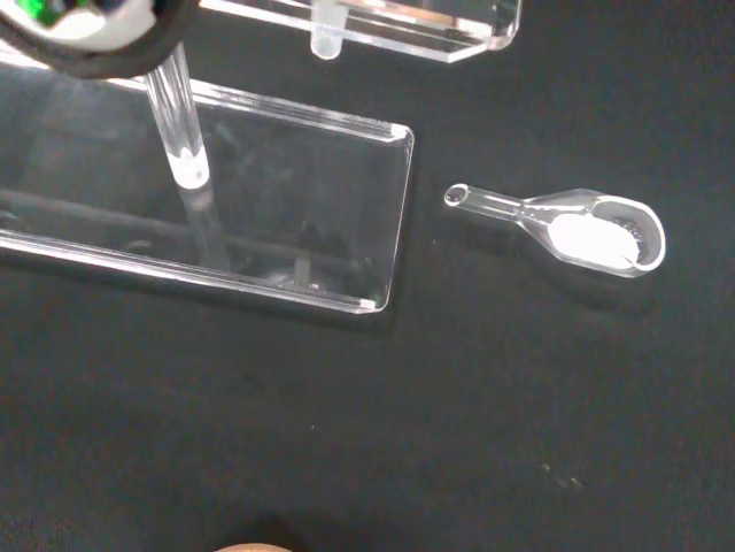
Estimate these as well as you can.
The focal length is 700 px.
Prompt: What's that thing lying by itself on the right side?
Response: A clear scoop-like vessel

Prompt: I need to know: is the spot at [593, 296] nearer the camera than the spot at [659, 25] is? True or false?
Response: true

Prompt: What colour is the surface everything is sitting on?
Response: Dark grey or black

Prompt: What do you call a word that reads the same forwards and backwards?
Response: It's called a palindrome.

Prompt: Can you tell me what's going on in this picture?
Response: A clear scoop-like vessel with something white in it lies on a dark surface, near clear plastic stands and a tube with a white bottom.

